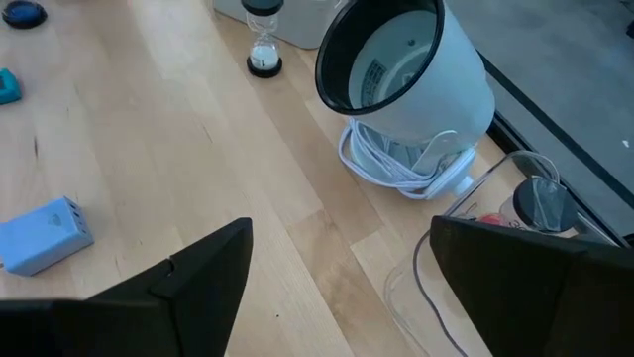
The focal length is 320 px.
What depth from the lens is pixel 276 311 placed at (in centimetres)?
29.0

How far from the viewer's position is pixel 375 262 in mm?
321

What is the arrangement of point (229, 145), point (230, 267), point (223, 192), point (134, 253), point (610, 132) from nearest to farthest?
point (230, 267), point (134, 253), point (223, 192), point (229, 145), point (610, 132)

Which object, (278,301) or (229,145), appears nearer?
(278,301)

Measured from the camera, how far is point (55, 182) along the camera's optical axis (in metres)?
0.322

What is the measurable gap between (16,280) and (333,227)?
285 millimetres

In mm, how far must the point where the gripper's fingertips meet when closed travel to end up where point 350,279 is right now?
218

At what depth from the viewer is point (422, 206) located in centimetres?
35.6

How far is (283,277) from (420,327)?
0.135 meters

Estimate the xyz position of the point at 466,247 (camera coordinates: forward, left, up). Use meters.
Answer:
(0.087, -0.041, -0.019)

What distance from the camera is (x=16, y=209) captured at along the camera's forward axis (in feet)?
1.000

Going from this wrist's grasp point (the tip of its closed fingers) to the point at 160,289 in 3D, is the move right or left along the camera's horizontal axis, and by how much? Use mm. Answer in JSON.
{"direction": "left", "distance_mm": 40}

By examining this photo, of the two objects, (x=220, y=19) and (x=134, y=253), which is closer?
(x=134, y=253)

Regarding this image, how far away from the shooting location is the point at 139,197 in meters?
0.325

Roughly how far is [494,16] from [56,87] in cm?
238.6

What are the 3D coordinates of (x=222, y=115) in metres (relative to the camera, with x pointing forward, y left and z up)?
(0.383, 0.110, 0.074)

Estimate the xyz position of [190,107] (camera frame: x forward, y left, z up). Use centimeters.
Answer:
(38.3, 14.8, 8.3)

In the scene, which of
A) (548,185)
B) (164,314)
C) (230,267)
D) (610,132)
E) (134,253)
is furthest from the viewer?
(610,132)

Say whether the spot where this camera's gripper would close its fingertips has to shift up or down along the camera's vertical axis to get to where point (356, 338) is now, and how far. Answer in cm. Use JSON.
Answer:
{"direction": "down", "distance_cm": 12.5}

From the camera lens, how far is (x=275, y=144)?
37.3 cm

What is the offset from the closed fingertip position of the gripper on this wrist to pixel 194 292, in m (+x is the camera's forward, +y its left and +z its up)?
(-0.041, 0.036, -0.006)

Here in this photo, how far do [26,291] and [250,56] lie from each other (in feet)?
1.088

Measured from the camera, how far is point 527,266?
66 millimetres

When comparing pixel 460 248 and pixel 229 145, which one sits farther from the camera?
pixel 229 145

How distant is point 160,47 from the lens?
42.4 cm

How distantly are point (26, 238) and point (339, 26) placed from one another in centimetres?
31.7

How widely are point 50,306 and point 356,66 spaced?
0.972 feet
